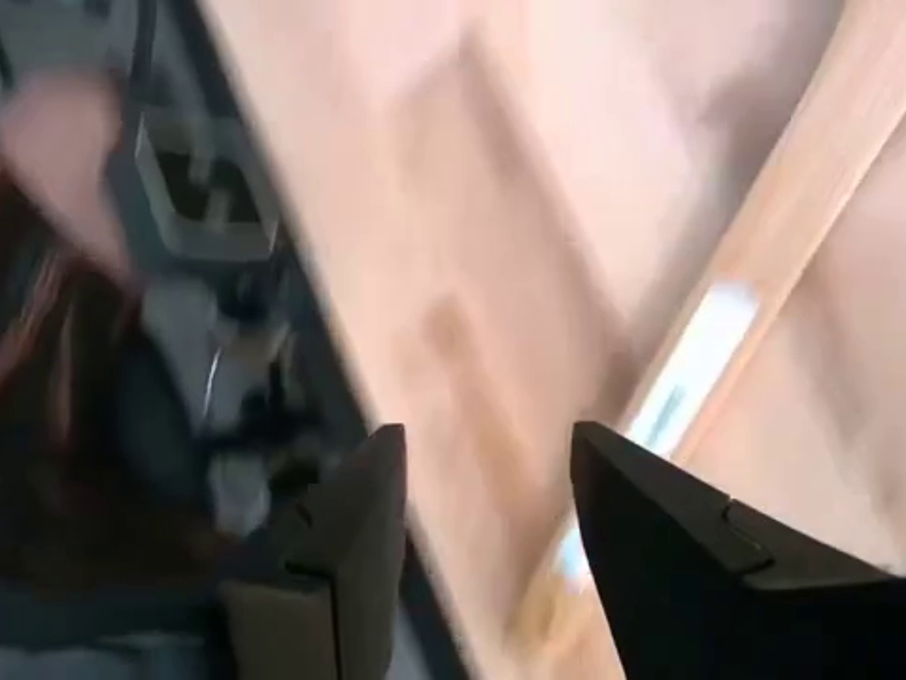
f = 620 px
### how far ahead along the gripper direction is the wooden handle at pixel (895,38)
51 mm

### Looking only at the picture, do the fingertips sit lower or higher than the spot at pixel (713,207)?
lower

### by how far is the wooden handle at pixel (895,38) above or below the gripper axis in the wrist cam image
up 70 mm

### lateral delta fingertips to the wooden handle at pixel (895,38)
right 87 mm

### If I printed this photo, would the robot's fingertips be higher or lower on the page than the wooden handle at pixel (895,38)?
lower

